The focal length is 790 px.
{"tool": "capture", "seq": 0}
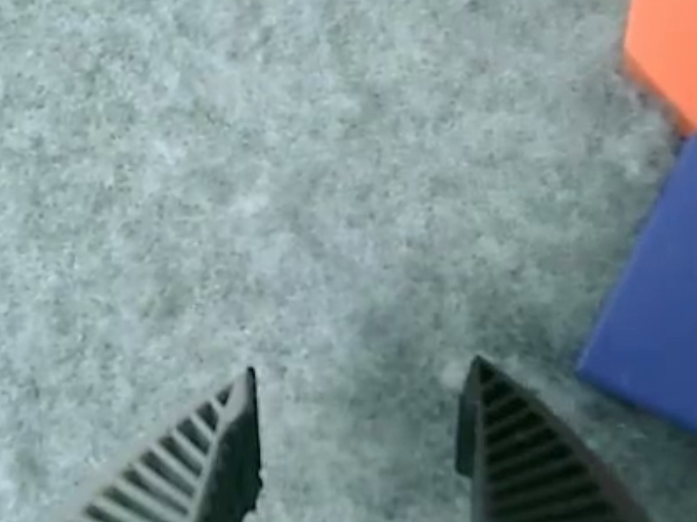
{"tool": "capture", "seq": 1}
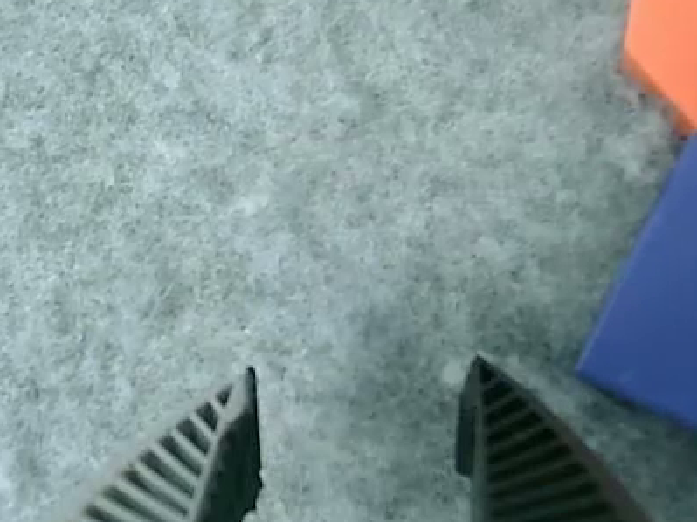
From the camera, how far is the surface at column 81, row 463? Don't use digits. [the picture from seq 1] seventeen centimetres
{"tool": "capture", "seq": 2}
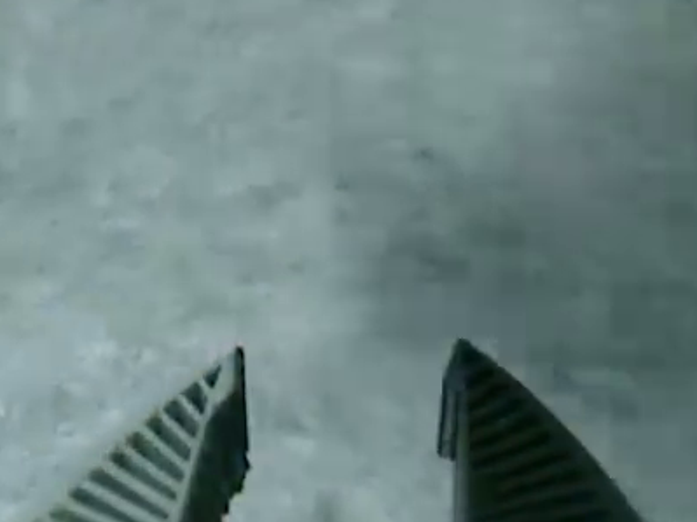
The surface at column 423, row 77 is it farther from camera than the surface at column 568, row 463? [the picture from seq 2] yes
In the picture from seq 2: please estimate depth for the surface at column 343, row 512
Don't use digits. eighteen centimetres
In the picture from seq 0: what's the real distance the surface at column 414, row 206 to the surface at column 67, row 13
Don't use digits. ten centimetres
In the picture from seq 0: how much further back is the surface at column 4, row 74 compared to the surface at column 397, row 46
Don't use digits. three centimetres
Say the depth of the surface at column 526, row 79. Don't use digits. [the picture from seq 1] sixteen centimetres
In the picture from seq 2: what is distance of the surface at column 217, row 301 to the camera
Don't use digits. seventeen centimetres
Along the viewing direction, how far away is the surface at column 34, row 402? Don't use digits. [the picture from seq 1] seventeen centimetres
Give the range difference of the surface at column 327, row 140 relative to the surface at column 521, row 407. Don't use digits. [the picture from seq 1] four centimetres
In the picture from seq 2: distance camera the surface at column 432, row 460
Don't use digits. seventeen centimetres
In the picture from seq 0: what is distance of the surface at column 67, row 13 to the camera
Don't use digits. nineteen centimetres
